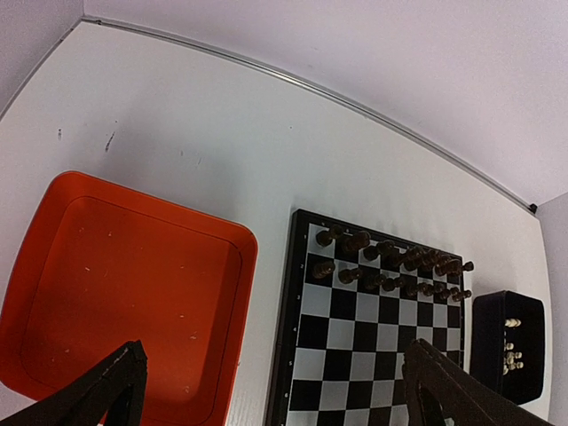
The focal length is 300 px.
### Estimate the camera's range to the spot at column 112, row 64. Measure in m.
0.324 m.

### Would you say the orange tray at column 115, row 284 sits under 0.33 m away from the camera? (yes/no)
Yes.

